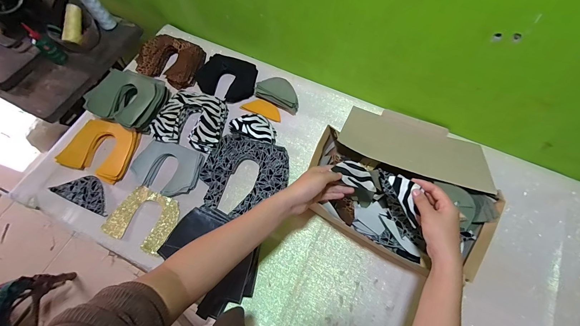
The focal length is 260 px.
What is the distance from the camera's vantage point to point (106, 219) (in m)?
0.598

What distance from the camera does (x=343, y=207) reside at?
57.7cm

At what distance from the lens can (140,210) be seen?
1.978 ft

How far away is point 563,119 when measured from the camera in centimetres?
50.2

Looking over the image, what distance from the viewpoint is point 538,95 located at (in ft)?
1.575

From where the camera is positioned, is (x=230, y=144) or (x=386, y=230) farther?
(x=230, y=144)

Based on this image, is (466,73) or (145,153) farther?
(145,153)

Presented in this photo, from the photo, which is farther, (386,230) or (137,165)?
(137,165)

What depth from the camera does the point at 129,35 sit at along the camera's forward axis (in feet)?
2.666

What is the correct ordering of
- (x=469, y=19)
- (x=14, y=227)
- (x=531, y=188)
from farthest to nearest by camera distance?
(x=14, y=227), (x=531, y=188), (x=469, y=19)

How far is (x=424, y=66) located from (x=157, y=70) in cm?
68.1

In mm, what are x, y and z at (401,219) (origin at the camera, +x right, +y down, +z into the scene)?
(214, 109, 509)

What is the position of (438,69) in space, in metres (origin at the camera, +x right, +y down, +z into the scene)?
(0.298, -0.188, 0.529)

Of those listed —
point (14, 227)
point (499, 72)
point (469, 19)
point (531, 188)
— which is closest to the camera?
point (469, 19)

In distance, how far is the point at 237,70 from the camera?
0.714 m

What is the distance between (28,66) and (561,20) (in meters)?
1.182

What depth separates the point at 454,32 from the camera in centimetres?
45.6

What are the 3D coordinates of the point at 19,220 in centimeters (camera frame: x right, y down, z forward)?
(-131.7, 27.9, 128.4)

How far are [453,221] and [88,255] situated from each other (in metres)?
1.523

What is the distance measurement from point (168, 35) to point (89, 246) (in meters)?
1.111

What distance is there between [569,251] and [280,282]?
1.907ft

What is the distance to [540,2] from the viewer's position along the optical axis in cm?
36.8

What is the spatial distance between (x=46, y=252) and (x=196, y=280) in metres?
1.377
